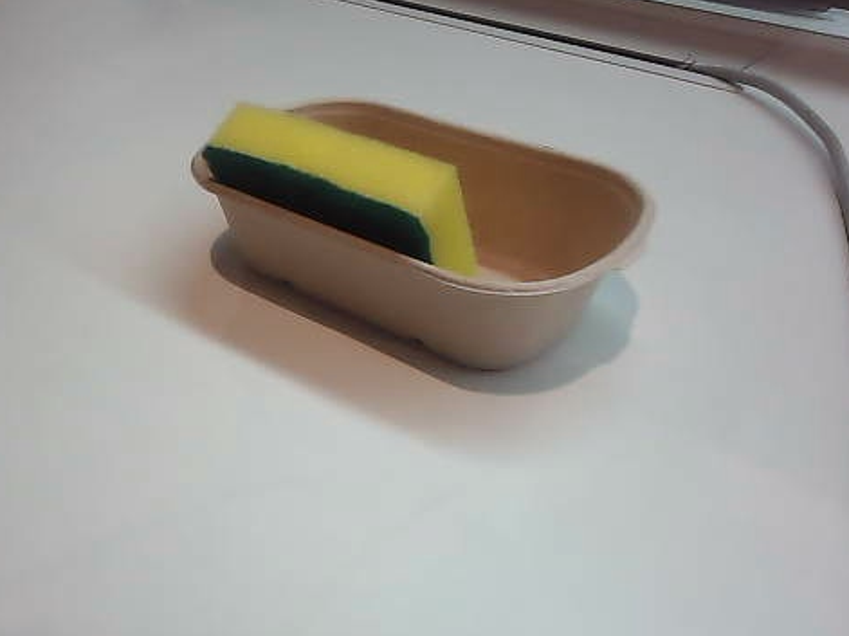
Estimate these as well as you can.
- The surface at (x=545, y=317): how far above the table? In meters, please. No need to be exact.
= 0.03
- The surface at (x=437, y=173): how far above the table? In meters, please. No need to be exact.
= 0.07
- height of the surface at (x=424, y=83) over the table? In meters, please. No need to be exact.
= 0.00
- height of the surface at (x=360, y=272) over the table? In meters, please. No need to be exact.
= 0.03
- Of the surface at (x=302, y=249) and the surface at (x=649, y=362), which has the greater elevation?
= surface at (x=302, y=249)
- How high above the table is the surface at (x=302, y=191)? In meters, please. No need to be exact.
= 0.05
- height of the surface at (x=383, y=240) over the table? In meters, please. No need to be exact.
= 0.05
